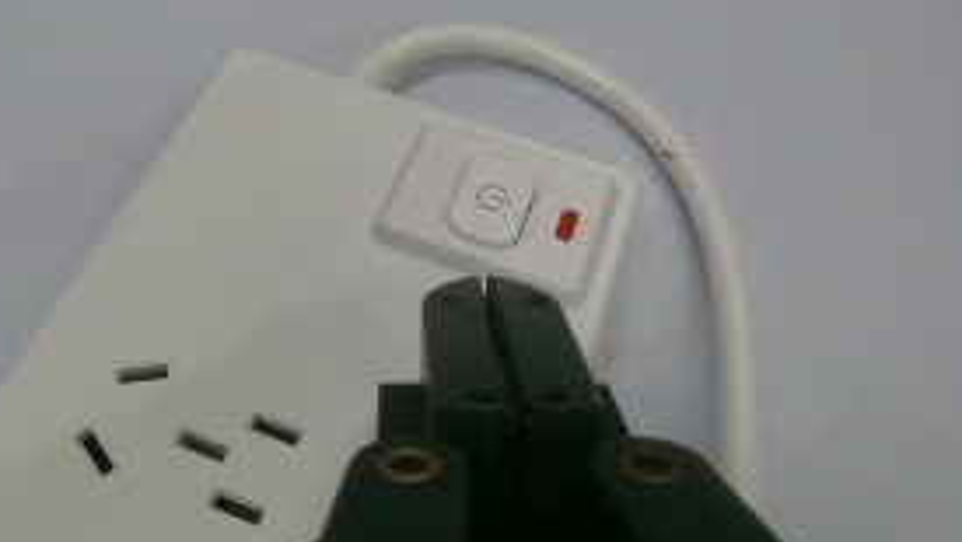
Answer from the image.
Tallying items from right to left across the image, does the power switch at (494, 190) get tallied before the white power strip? yes
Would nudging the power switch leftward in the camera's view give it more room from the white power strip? no
